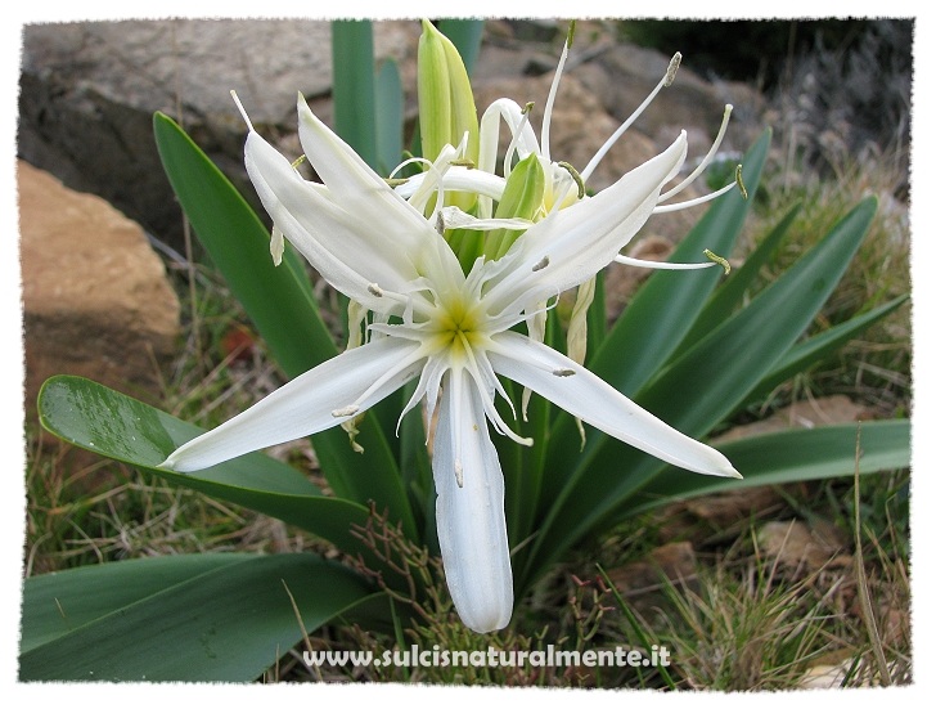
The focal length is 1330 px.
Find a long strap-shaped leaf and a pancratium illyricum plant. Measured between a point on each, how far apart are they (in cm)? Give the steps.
Long strap-shaped leaf: at (277, 314), depth: about 29.1 cm
Pancratium illyricum plant: at (451, 301), depth: about 24.4 cm
Offset across the image: about 3.9 cm
Depth offset = 29.1 - 24.4 = 4.7 cm
Distance = sqrt(offset across the image^2 + depth offset^2) = sqrt(3.9^2 + 4.7^2) = 6.1 cm
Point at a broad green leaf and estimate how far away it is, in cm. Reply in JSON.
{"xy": [705, 385], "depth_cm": 30.6}
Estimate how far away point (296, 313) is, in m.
0.290
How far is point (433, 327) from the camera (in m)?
0.246
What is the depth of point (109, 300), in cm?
38.6
